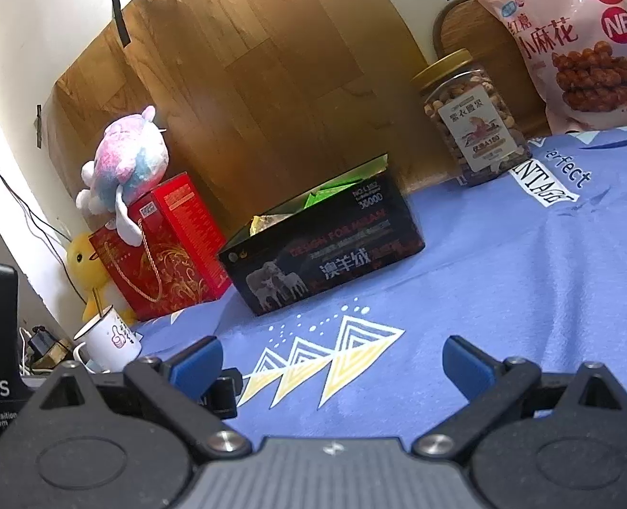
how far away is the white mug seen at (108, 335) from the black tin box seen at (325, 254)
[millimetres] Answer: Approx. 358mm.
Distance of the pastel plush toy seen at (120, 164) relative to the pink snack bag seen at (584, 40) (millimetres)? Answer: Approx. 608mm.
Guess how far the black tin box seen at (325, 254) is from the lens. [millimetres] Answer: Approx. 340mm.
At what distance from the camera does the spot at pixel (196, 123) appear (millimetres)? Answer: Approx. 533mm.
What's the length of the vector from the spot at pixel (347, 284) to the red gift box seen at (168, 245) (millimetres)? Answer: Approx. 303mm.
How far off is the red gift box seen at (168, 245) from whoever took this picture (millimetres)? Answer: Approx. 504mm.
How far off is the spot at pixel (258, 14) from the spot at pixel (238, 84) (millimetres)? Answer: Approx. 113mm.
